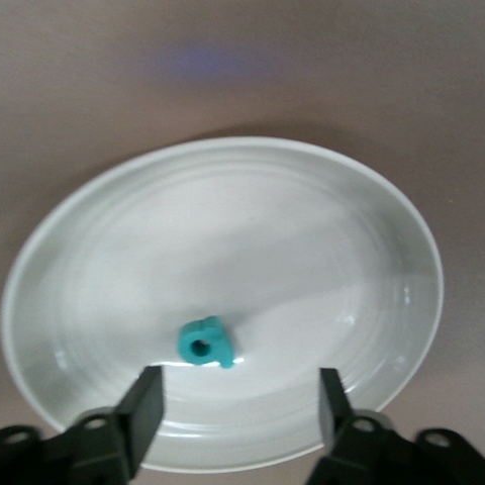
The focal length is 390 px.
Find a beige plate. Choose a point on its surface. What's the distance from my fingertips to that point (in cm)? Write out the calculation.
Where the fingertips would meet: at (243, 386), depth ≈ 16.4 cm
Beige plate: at (248, 232), depth ≈ 17.7 cm
Forward = object depth - fingertip depth = 17.7 - 16.4 = 1.3 cm
Right of the fingertips ≈ 0.1 cm
Down from the fingertips ≈ -6.5 cm
Distance = √(forward² + right² + down²) = √(1.3² + 0.1² + (-6.5)²) = 6.6 cm
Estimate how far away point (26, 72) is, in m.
0.135
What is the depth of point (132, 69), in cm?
14.0
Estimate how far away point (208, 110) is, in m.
0.152
